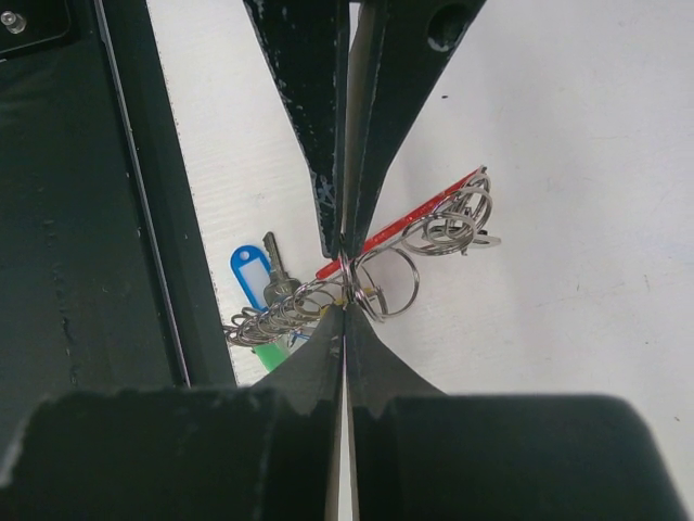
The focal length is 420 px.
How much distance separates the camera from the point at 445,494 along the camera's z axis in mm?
29

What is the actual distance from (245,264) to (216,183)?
0.186 ft

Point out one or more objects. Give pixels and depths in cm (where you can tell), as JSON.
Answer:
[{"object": "black base rail", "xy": [88, 217], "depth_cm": 27.5}, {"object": "green cap", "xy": [273, 354], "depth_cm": 26.1}, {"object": "red band", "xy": [408, 221]}, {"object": "blue cap", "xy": [251, 276], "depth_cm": 27.1}]

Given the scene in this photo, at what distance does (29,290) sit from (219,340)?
12.8 centimetres

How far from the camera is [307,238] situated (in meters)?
0.271

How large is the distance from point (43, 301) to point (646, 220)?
1.278 feet

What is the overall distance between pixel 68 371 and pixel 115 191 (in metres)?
0.119

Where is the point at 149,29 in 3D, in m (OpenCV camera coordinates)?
(-0.137, -0.162, 0.288)

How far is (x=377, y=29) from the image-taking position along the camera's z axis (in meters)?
0.083

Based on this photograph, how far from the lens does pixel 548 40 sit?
0.277 metres

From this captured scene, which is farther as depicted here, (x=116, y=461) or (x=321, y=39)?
(x=321, y=39)

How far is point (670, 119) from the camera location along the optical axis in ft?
0.886

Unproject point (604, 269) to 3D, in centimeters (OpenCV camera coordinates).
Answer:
(16.1, 0.2, 26.4)

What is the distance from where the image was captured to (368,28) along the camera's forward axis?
0.299 ft

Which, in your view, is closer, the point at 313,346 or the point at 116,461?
the point at 116,461

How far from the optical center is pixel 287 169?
275 millimetres

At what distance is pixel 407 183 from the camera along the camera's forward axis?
0.893ft

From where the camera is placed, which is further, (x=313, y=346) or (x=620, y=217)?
(x=620, y=217)
